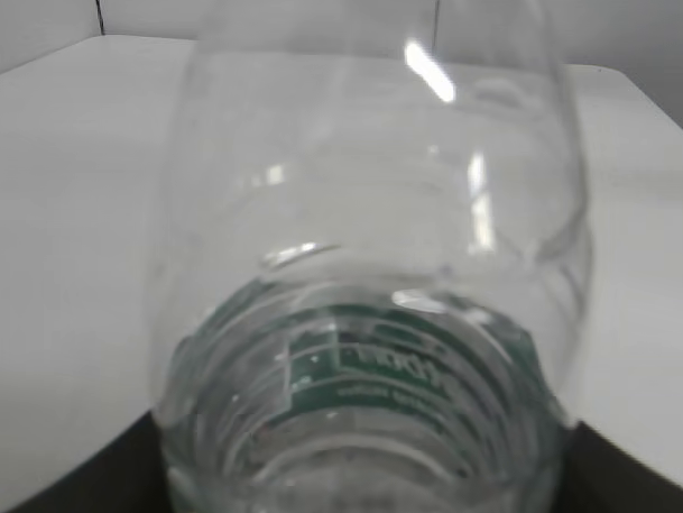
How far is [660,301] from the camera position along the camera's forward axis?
0.874 ft

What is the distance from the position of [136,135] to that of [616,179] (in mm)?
350

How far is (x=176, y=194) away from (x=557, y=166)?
260 mm

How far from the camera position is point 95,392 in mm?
210

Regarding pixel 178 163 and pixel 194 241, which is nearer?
pixel 194 241

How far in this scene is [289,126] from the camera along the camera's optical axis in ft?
1.413

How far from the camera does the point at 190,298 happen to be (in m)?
0.255

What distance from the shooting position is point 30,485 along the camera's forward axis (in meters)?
0.176

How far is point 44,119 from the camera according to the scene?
43.6 centimetres

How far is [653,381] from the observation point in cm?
22.3

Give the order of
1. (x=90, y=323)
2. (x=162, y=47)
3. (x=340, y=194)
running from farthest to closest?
(x=162, y=47) > (x=340, y=194) > (x=90, y=323)

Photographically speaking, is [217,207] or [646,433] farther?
[217,207]

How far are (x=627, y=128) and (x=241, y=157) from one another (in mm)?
321

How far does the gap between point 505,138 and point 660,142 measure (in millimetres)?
127

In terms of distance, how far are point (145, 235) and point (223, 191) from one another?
0.060 meters

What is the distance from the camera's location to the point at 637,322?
252 mm

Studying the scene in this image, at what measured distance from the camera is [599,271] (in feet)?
0.941

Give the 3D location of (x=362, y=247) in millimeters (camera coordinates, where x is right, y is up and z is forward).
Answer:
(11, 5, 292)

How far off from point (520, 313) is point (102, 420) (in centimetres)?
17.4

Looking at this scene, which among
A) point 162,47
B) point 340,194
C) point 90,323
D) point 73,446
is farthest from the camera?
point 162,47

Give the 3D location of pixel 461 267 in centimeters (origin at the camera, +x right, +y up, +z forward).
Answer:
(6.0, -0.6, 27.7)

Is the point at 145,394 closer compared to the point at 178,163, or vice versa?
the point at 145,394

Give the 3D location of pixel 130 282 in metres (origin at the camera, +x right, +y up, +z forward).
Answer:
(-0.102, -0.012, 0.268)
